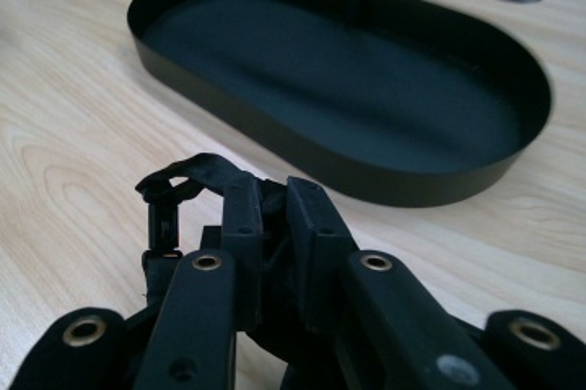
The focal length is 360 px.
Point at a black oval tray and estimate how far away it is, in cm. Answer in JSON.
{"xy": [388, 91], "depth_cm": 23.4}
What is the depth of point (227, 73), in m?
0.259
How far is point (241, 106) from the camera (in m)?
0.202
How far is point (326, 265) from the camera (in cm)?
7.7
